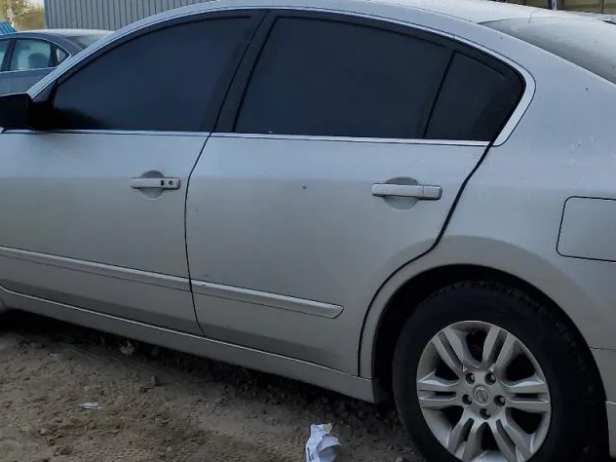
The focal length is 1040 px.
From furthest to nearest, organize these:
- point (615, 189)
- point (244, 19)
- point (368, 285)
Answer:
point (244, 19), point (368, 285), point (615, 189)

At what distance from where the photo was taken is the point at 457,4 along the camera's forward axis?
3.75m

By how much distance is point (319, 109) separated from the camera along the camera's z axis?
363cm

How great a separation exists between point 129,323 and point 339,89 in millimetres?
1372

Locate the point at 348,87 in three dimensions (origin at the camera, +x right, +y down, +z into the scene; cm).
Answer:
(14, -49, 360)

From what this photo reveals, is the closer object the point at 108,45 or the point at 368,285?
the point at 368,285

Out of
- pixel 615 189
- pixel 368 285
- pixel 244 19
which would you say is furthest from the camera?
pixel 244 19

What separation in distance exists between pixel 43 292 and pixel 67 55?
710 centimetres

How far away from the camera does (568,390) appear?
9.49ft

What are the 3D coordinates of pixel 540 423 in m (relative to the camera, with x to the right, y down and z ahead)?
(0.69, 0.57, 3.02)

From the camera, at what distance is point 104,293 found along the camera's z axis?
4.28 m

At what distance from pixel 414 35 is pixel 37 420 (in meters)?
2.04

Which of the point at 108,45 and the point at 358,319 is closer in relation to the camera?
the point at 358,319

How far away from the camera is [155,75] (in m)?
4.23

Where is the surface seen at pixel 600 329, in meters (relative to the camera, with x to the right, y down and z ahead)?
(0.81, 0.27, 2.80)

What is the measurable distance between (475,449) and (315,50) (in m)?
1.53

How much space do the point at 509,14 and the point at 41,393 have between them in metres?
2.40

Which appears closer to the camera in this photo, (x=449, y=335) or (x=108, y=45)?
(x=449, y=335)

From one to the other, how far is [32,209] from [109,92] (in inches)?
23.8

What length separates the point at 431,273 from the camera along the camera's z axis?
323 centimetres

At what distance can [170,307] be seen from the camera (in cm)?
404

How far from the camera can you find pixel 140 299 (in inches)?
163

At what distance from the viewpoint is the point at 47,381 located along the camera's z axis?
176 inches
